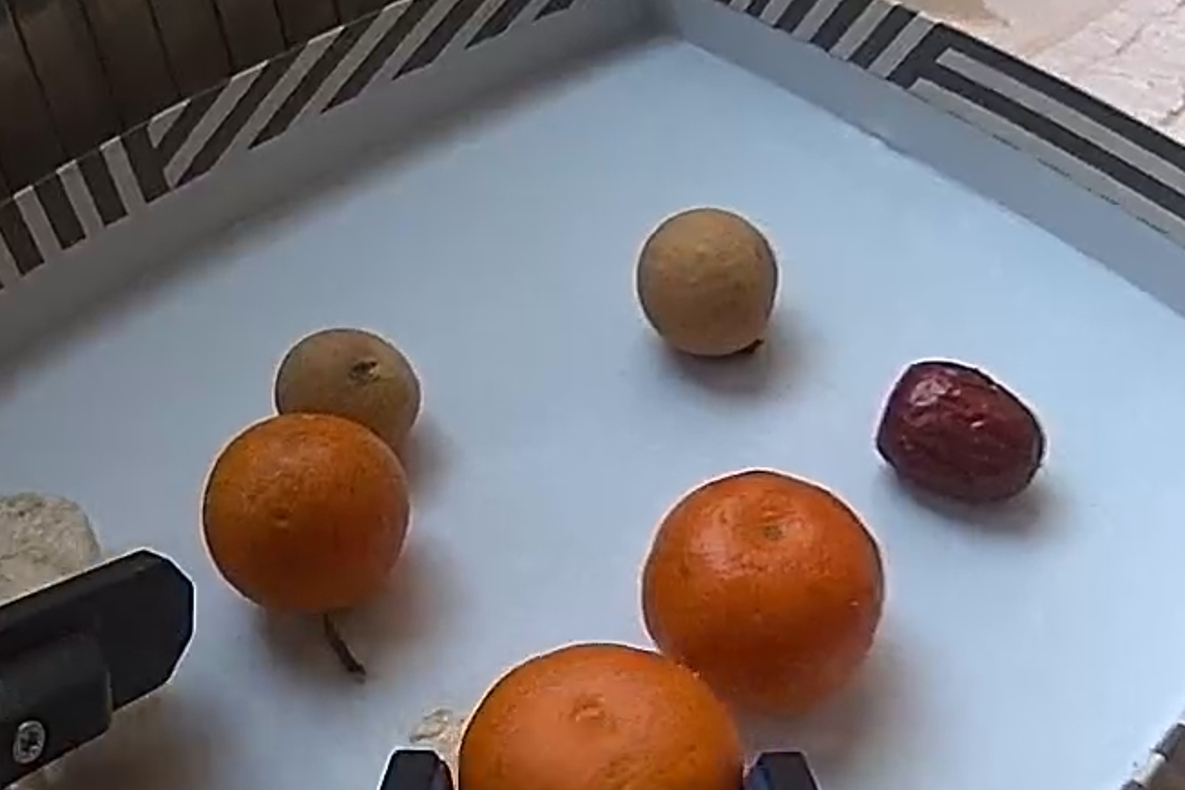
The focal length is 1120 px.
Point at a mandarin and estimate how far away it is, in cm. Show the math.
Pixel: (765, 573)
Edge pixels: (669, 512), (863, 659)
Apparent span = sqrt((863 - 669)^2 + (659 - 512)^2) = 243 px
Actual span ≈ 3.3 cm
Depth = focal length * actual span / apparent span = 1120 * 3.3 / 243 = 15.2 cm
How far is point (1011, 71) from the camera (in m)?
0.211
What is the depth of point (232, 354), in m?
0.221
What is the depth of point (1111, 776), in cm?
14.7
